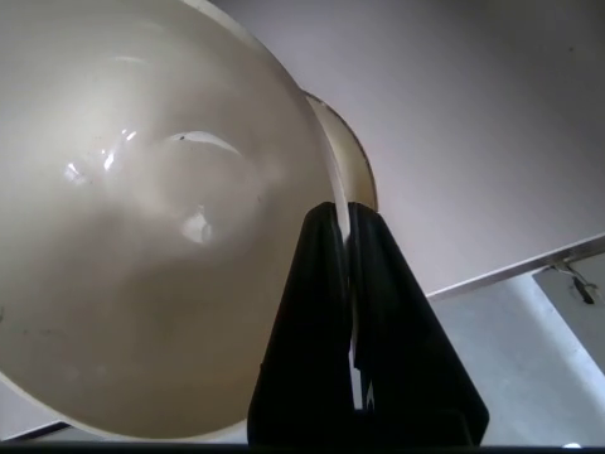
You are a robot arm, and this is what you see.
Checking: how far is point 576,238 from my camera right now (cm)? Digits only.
18
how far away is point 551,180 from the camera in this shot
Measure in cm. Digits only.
18
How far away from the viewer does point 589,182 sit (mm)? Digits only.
181
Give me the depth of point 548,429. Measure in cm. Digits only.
53
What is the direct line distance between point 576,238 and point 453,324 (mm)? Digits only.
436
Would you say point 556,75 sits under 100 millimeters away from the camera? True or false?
false
